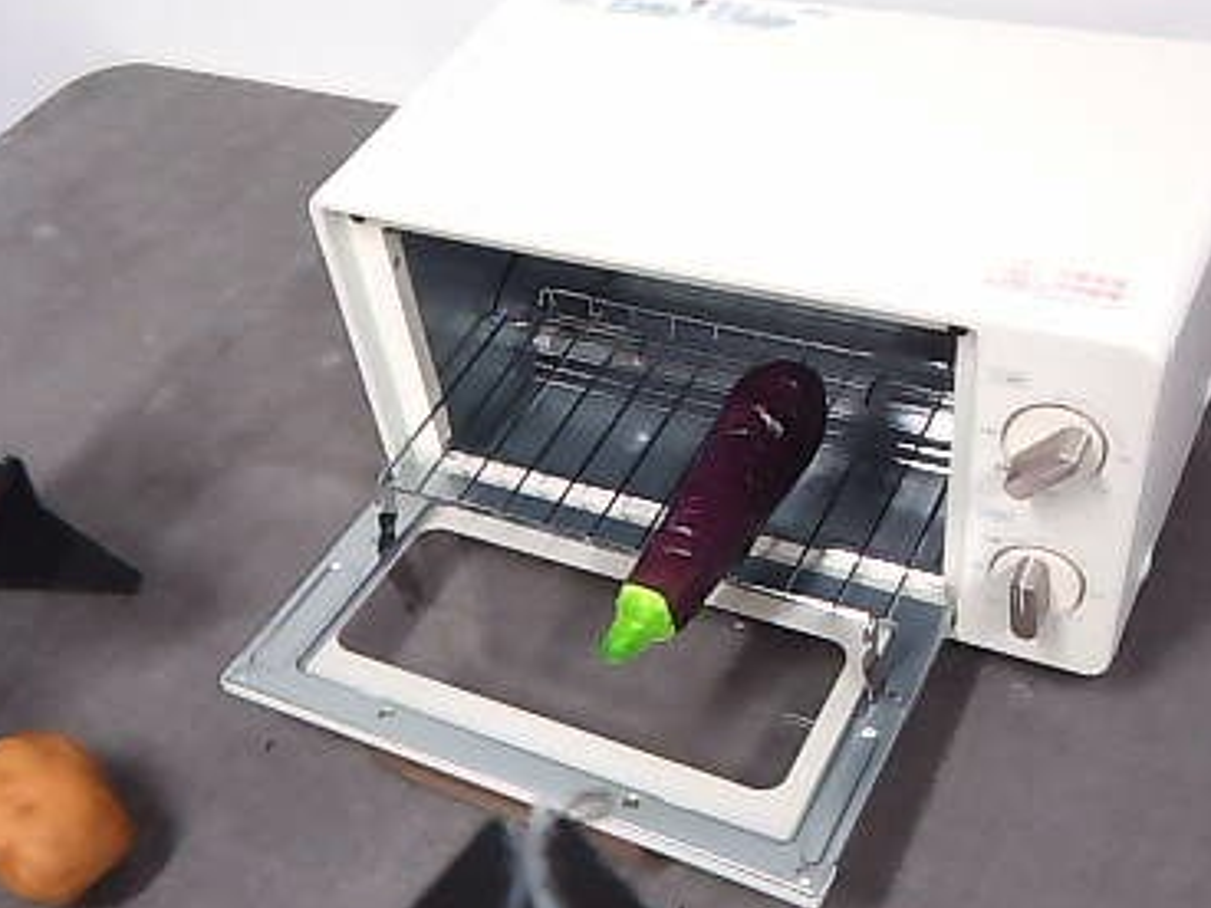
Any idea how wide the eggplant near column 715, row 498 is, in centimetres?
about 3.7 cm

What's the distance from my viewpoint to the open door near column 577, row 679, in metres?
about 0.702 m

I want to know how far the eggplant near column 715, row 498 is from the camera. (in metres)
about 0.615 m

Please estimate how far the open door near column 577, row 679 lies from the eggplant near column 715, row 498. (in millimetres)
about 132 mm

